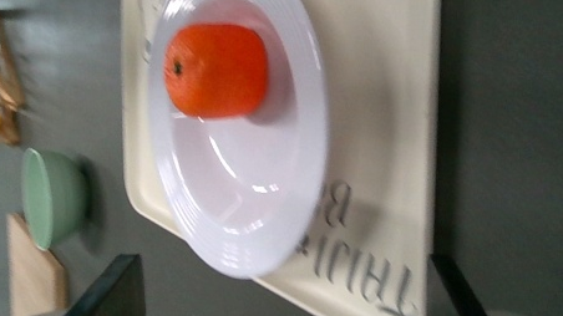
Query: Not the length, the width: how wide is the orange at <217, 61>?
Result: 68 mm
Query: For this image, determine the depth of the orange at <217, 61>.
Result: 306 mm
Query: Between the plate at <242, 179> and the wooden board at <39, 291>, what's closest to the camera?
Result: the plate
Query: How far is it from the plate at <242, 179> over to the wooden board at <39, 291>?
Result: 663 mm
